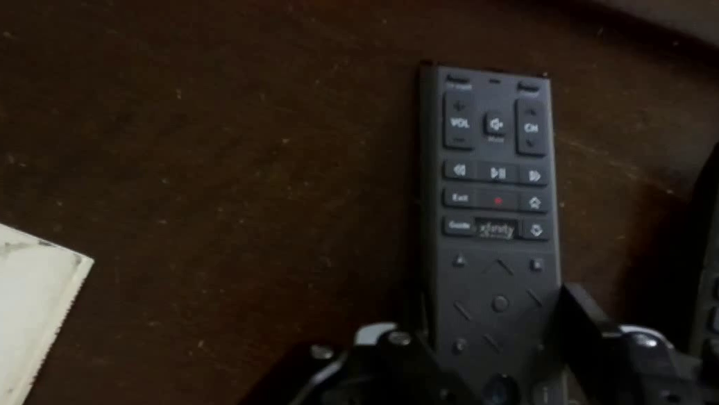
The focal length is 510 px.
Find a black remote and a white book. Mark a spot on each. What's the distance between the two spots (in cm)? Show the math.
Black remote: pixel (492, 280), depth ≈ 15.7 cm
White book: pixel (17, 275), depth ≈ 14.8 cm
Gap in the image plane ≈ 13.9 cm
Depth gap = 15.7 − 14.8 = 0.9 cm
Distance = √(gap in the image plane² + depth gap²) = √(13.9² + 0.9²) = 13.9 cm
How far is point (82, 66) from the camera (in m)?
0.163
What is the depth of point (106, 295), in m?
0.157
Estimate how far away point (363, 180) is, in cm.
17.6
